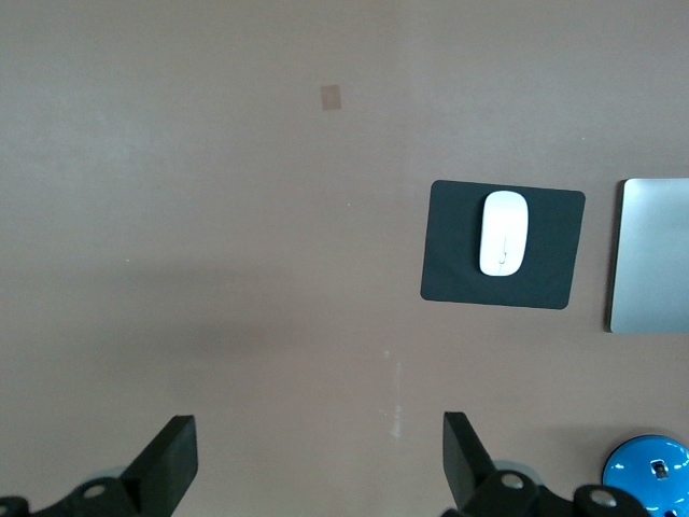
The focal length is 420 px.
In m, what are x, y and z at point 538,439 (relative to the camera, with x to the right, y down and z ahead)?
(0.281, 0.260, 0.610)

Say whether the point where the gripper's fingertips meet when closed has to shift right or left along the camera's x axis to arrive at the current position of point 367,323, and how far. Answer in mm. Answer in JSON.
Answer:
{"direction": "right", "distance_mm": 38}

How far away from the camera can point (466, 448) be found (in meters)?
0.122

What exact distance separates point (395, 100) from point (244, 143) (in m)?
0.201

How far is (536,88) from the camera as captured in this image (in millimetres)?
526

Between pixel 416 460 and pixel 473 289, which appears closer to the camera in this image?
pixel 473 289

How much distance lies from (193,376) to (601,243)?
59.4 cm

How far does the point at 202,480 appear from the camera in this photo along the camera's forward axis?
0.621m

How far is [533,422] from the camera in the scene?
60.5cm

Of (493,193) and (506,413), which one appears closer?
(493,193)

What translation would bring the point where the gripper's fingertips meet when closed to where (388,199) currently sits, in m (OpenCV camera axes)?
(0.063, -0.146, 0.386)

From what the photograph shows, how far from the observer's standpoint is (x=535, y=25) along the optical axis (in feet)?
1.682

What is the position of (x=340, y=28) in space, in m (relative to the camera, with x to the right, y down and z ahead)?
(-0.009, -0.290, 0.513)

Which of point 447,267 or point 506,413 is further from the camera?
point 506,413

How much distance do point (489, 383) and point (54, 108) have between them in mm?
690

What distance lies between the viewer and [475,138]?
536 millimetres

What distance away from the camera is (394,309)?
57.6cm

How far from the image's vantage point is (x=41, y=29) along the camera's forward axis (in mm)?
513

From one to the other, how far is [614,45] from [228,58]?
18.98 inches

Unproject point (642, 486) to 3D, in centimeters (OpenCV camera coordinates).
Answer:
(42.0, 31.9, 59.2)

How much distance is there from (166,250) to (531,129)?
0.506 metres

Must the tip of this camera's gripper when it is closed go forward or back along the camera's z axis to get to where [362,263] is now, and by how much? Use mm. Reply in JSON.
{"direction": "forward", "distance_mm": 400}

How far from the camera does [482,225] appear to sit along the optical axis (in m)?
0.546

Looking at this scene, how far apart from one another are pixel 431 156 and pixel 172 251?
366 millimetres

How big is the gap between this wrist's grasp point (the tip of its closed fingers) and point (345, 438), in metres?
0.486
